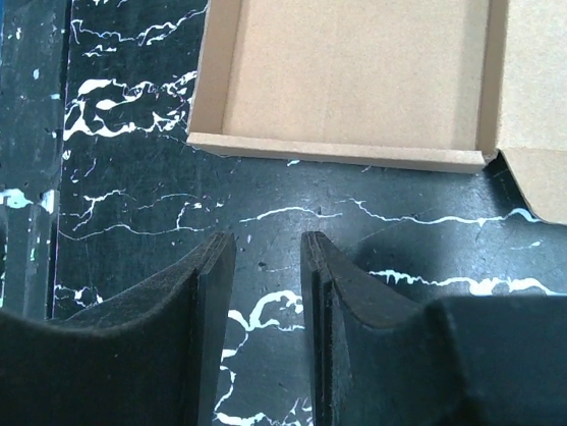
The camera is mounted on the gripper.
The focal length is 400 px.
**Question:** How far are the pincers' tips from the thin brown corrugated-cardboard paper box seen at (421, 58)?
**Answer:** 11.6 centimeters

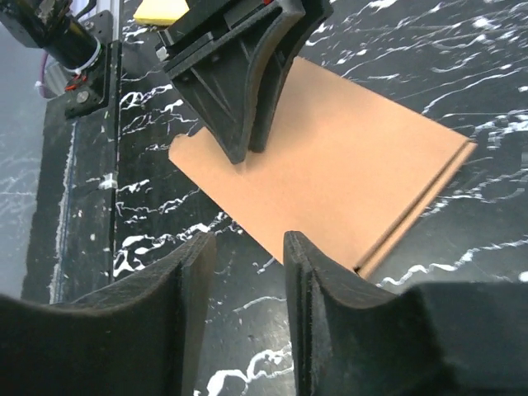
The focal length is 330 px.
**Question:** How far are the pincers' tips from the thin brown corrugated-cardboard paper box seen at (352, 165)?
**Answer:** 14.1 centimeters

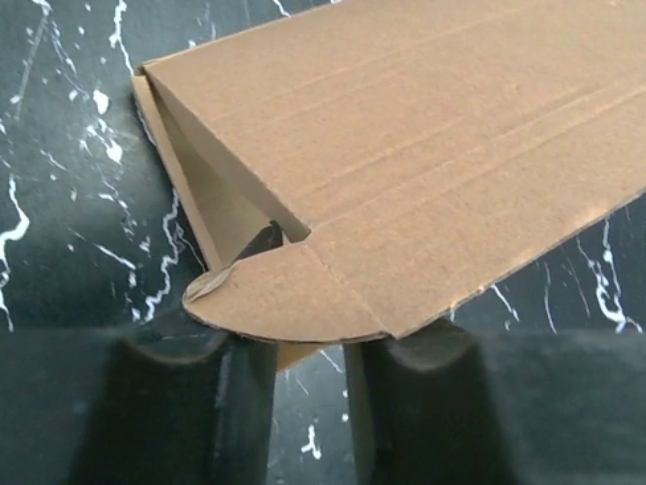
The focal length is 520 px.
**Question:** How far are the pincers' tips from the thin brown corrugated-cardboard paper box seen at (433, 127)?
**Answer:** 4.8 centimeters

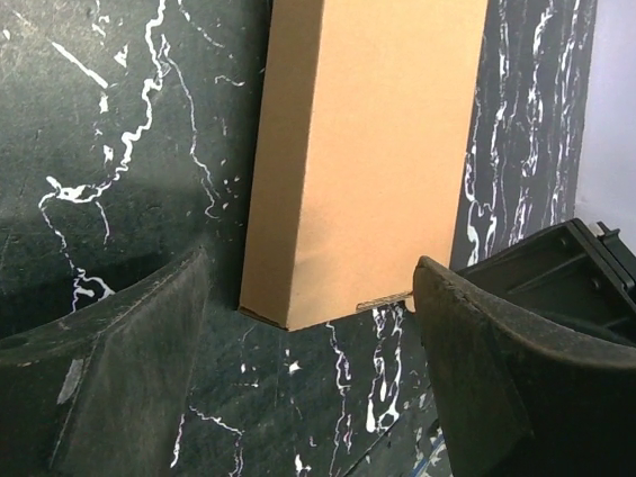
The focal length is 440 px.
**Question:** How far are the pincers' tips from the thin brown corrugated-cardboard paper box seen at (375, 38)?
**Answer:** 9.2 centimeters

